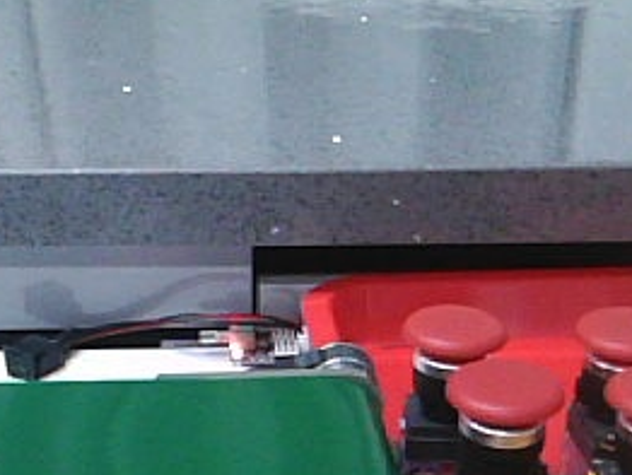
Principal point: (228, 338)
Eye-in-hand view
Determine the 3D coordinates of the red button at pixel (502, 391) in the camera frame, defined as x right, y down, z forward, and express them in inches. [3.6, 0.7, 15.4]
